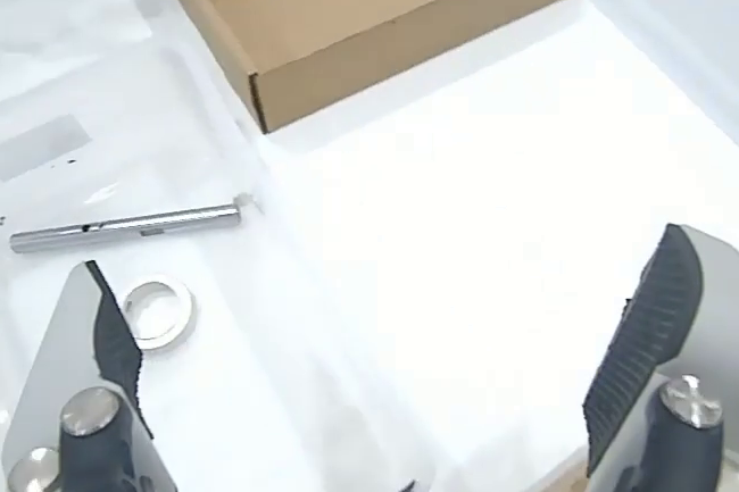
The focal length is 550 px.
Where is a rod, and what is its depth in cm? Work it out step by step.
Position in the image: (125, 227)
Opposite edges: (10, 245), (239, 211)
Apparent span = sqrt((239 - 10)^2 + (245 - 211)^2) = 232 px
True span: about 15.1 cm
Depth = focal length * true span / apparent span = 550 * 15.1 / 232 = 35.8 cm
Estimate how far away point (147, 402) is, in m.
0.328
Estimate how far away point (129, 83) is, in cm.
43.3
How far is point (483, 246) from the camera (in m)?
0.382
